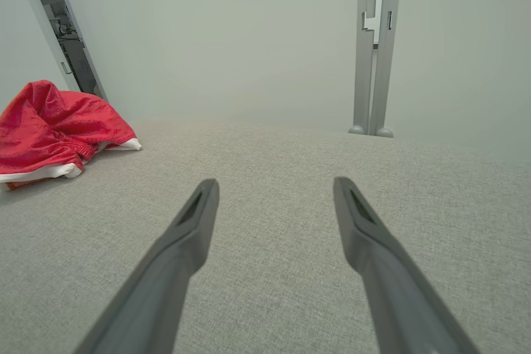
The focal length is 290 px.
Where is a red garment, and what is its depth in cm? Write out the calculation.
Position in the image: (58, 125)
Edge pixels: (41, 80), (49, 177)
Size in the image = sqrt((49 - 41)^2 + (177 - 80)^2) = 97 px
True size: about 13.7 cm
Distance from the camera = focal length * true size / size in the image = 290 * 13.7 / 97 = 41.0 cm
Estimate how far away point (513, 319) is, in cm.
17.3
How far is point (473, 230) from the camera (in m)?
0.236
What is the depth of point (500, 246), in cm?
21.9
